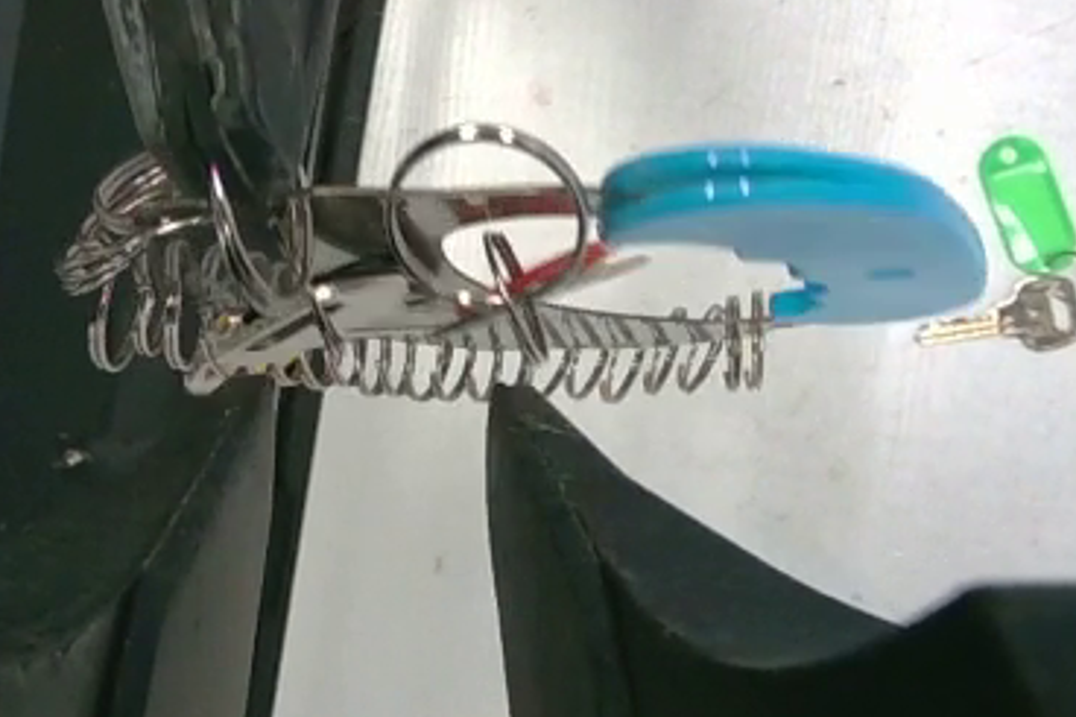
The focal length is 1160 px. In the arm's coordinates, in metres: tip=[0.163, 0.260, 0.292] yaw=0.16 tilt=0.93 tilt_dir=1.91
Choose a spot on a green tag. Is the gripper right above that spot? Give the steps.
Green tag: at (1027, 203)
Where the gripper would land: (570, 343)
Offset right in the image ≈ 0.158 m
Offset up in the image ≈ 0.050 m
Image right, in the arm's axes = (cos(yaw), sin(yaw)) = (cos(0.16), sin(0.16)) = (0.987, 0.159)
Image up, in the arm's axes = (-sin(yaw), cos(yaw)) = (-0.159, 0.987)
Move = offset right × image right + offset up × image up = 0.158 × (0.987, 0.159) + 0.050 × (-0.159, 0.987) = (0.148, 0.074) m
Goal = tip + move = (0.163, 0.260) + (0.148, 0.074) = (0.311, 0.334) m
Distance to move = √(0.148² + 0.074²) = 0.165 m
Lined up (within 0.02 m)? 0.165 ≥ 0.02, so no
